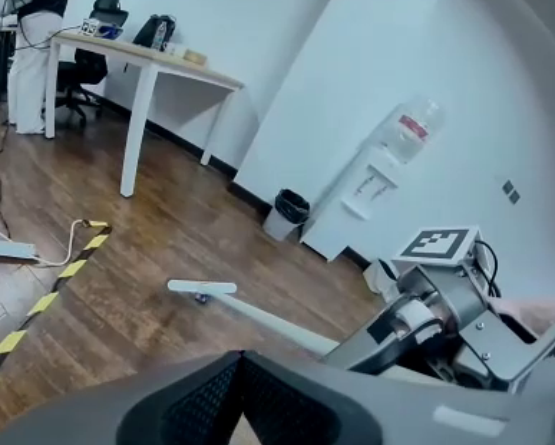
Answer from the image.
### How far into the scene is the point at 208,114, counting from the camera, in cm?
Maybe 172.8 cm.

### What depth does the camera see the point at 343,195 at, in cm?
It's about 149.1 cm away.

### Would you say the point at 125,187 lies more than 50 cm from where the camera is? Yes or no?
Yes.

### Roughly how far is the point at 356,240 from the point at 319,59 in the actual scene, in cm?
I get 139.5 cm.

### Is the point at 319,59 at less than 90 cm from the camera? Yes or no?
No.

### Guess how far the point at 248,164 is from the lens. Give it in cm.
That's 160.5 cm.

